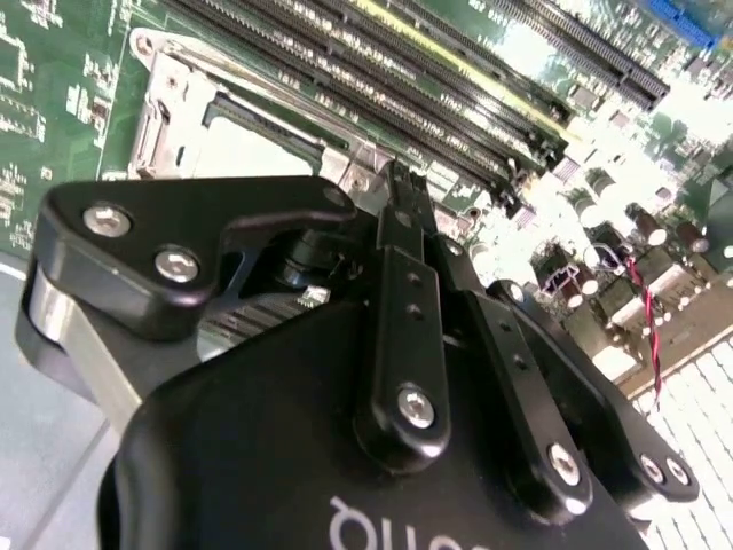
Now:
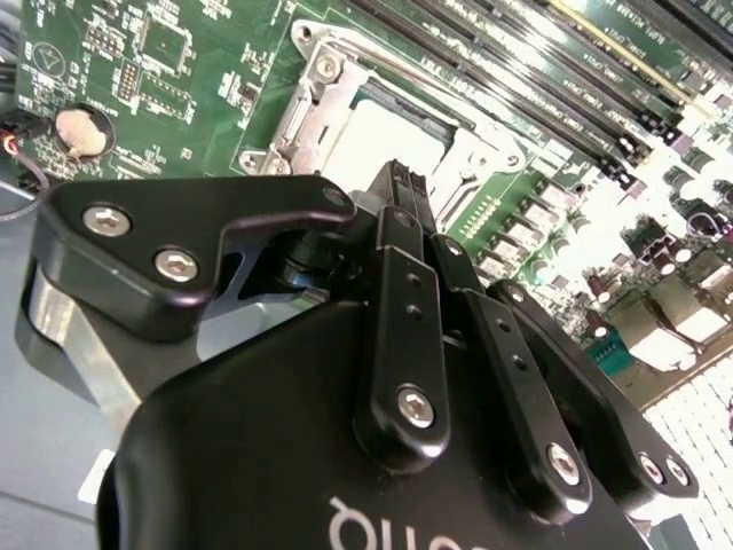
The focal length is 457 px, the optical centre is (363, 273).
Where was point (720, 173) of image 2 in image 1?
[626, 198]
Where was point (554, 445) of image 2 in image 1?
on the gripper
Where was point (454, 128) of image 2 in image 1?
[320, 148]
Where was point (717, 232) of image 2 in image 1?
[619, 264]
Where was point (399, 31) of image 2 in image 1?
[244, 42]
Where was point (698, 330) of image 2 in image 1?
[608, 368]
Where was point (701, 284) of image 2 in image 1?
[612, 319]
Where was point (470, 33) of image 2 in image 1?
[322, 44]
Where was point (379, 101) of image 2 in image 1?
[235, 118]
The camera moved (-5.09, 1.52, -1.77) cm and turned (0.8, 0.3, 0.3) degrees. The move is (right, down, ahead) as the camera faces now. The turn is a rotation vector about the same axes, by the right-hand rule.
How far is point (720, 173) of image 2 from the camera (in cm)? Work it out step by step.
Match in image 1: (626, 198)
Lens distortion: small
Corrected for the turn = (626, 198) rotated by (-0.8, -0.3, -0.3) degrees = (622, 203)
Shift in x = 622 - 720 = -98 px
Pixels from centre = 622 - 363 = 259 px
Depth = (focal length * move right - pixels from centre * move ahead) / shift = (457 * (-5.09) - 259 * (-1.77)) / (-98) = (-2326.13 - (-458.43)) / (-98) = -1867.7 / (-98) = 19.1 cm
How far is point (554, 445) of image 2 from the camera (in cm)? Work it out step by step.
Match in image 1: it moves with the camera, so can't triangulate
Estimated depth ~ 7.6 cm
